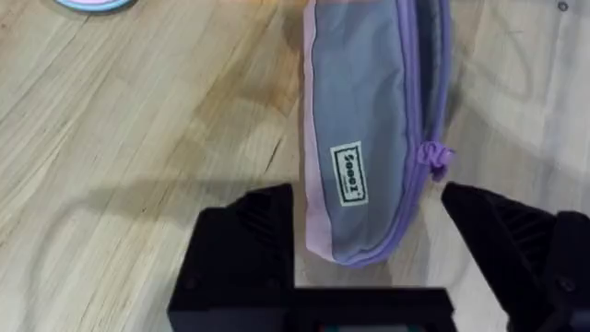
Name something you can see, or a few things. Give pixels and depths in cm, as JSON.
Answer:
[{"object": "bag", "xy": [370, 158], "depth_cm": 20.1}]

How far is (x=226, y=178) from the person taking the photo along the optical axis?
252mm

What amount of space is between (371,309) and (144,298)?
0.185 m

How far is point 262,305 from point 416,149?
121 mm

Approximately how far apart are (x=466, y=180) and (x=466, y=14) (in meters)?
0.169

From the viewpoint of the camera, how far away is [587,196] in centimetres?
31.8

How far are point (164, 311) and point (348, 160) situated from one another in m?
0.159

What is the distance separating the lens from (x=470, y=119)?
0.308 m

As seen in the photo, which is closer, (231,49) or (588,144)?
(231,49)

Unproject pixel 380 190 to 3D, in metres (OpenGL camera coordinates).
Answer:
(0.051, -0.012, -0.194)

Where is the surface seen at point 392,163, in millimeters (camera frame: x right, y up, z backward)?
(55, 3, -186)

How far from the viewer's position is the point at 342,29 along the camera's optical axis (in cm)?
22.7

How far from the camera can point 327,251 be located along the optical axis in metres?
0.227

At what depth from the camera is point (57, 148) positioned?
23.4 cm

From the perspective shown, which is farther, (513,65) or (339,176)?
(513,65)

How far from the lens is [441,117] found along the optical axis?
188 mm

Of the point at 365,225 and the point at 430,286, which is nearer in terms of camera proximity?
the point at 365,225

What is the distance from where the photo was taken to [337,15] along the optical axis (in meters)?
0.236
